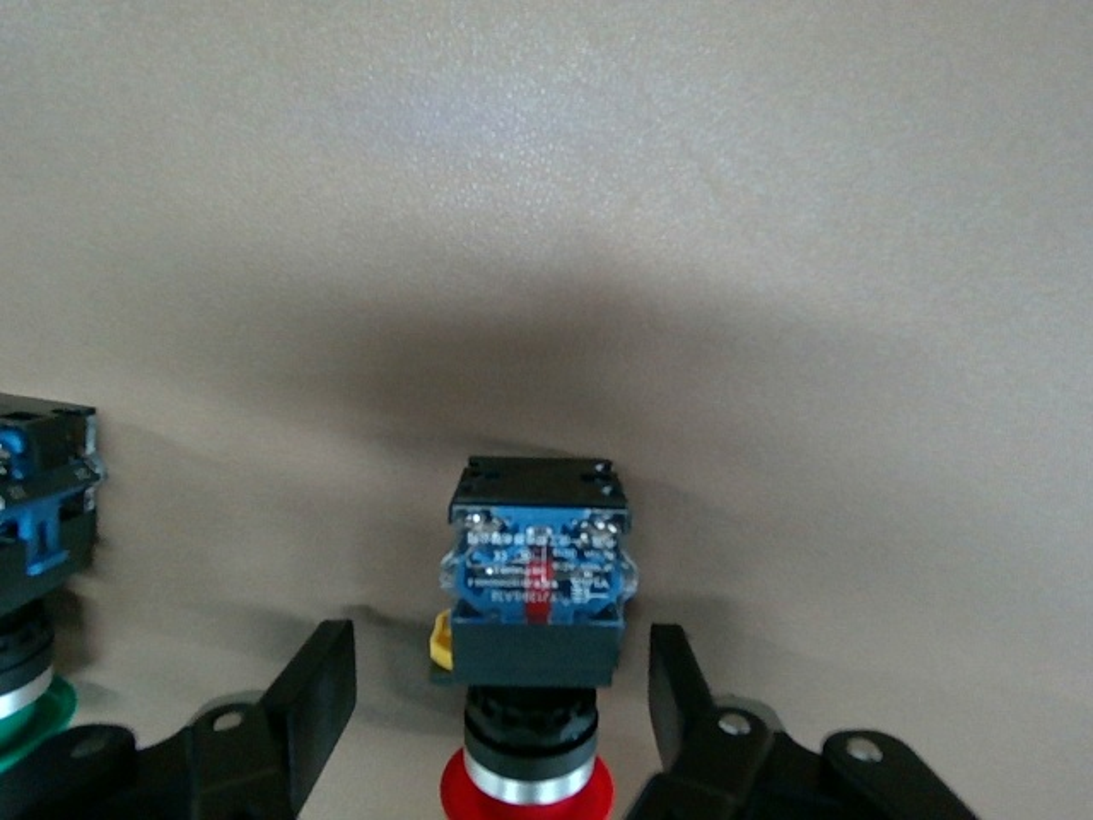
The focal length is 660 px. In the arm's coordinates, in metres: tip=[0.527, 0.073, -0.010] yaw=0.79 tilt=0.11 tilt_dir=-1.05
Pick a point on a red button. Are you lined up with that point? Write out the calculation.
Red button: at (533, 650)
Where the gripper would land: (507, 653)
Gap right in the picture ≈ 0.009 m
Gap up in the picture ≈ 0.021 m
Picture right, in the arm's axes = (cos(yaw), sin(yaw)) = (cos(0.79), sin(0.79)) = (0.704, 0.710)
Picture up, in the arm's axes = (-sin(yaw), cos(yaw)) = (-0.710, 0.704)
Move = gap right * picture right + gap up * picture up = 0.009 * (0.704, 0.710) + 0.021 * (-0.710, 0.704) = (-0.009, 0.021) m
New position = tip + move = (0.527, 0.073) + (-0.009, 0.021) = (0.518, 0.094) m
Distance to move = sqrt((-0.009)^2 + 0.021^2) = 0.023 m
Lined up (within 0.02 m)? 0.023 >= 0.02, so no
